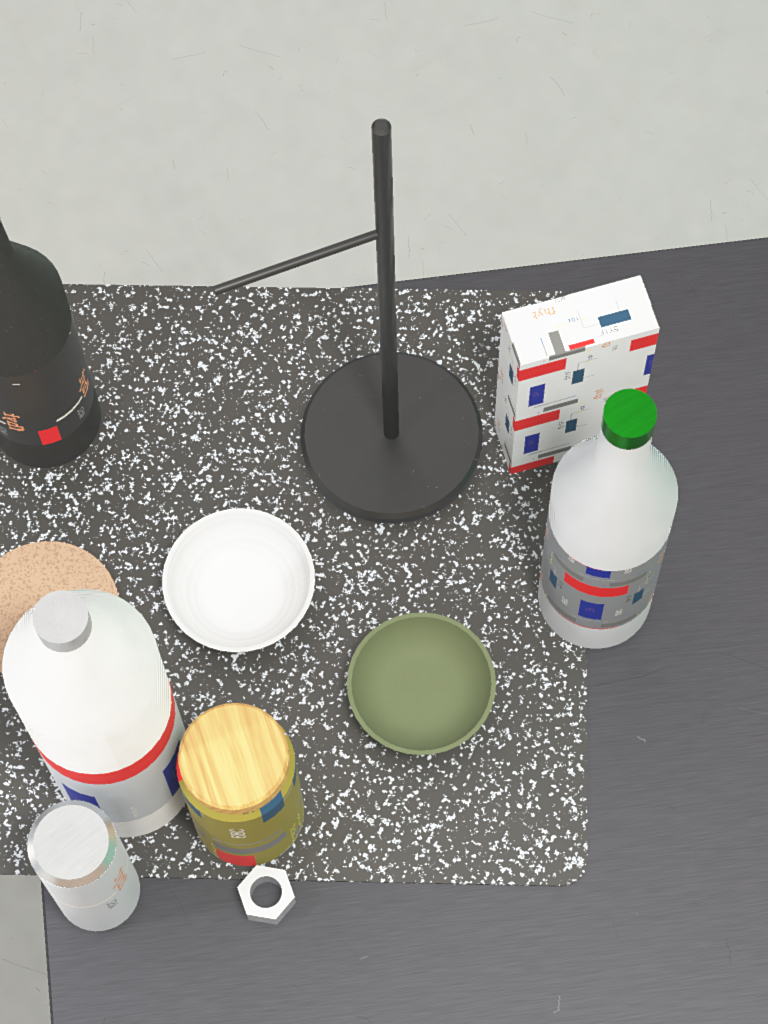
Depth to the bowl at [421, 683], please. Use meters.

1.58 m.

distance from camera to the jar at [241, 784]? Use meters.

1.42 m.

how far away is the bottle at [98, 706] from the camera in this shot
Use meters.

1.32 m.

